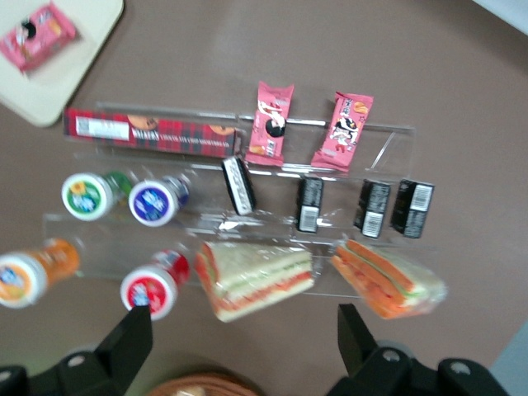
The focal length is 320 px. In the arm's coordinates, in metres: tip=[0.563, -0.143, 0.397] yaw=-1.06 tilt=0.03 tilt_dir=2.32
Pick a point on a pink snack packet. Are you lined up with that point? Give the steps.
Pink snack packet: pixel (274, 101)
Spot straight below the gripper: (269, 198)
Error right in the image: about 0.012 m
Error up in the image: about 0.152 m
Image right, in the arm's axes = (cos(yaw), sin(yaw)) = (cos(-1.06), sin(-1.06)) = (0.489, -0.872)
Image up, in the arm's axes = (-sin(yaw), cos(yaw)) = (0.872, 0.489)
Move = error right * image right + error up * image up = 0.012 * (0.489, -0.872) + 0.152 * (0.872, 0.489) = (0.138, 0.064) m
New position = tip + move = (0.563, -0.143) + (0.138, 0.064) = (0.701, -0.079) m
Distance to move = sqrt(0.138^2 + 0.064^2) = 0.152 m
Lined up (within 0.02 m)? 0.152 >= 0.02, so no
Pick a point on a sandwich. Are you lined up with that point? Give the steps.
Sandwich: pixel (244, 276)
Spot straight below the gripper: (269, 198)
Error right in the image: about -0.020 m
Error up in the image: about -0.050 m
Image right, in the arm's axes = (cos(yaw), sin(yaw)) = (cos(-1.06), sin(-1.06)) = (0.489, -0.872)
Image up, in the arm's axes = (-sin(yaw), cos(yaw)) = (0.872, 0.489)
Move = error right * image right + error up * image up = -0.020 * (0.489, -0.872) + (-0.050) * (0.872, 0.489) = (-0.053, -0.007) m
New position = tip + move = (0.563, -0.143) + (-0.053, -0.007) = (0.510, -0.150) m
Distance to move = sqrt((-0.053)^2 + (-0.007)^2) = 0.053 m
Lined up (within 0.02 m)? 0.053 >= 0.02, so no
